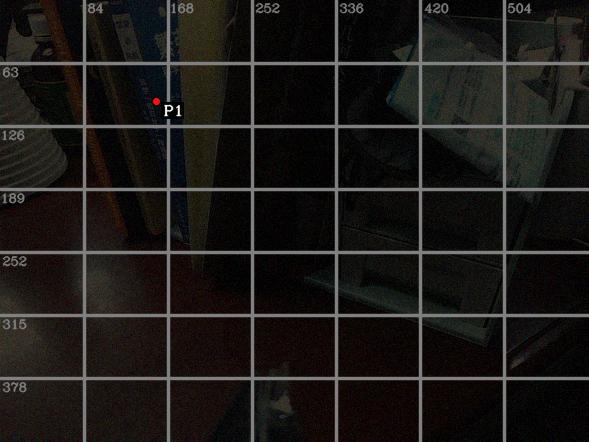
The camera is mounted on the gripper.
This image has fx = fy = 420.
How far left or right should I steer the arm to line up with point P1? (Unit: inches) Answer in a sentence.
Taken left-right from the claw, point P1 is located 4 inches left.
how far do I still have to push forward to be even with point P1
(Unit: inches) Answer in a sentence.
Moving straight along its axis, the tool tip reaches the level of point P1 after 11 inches.
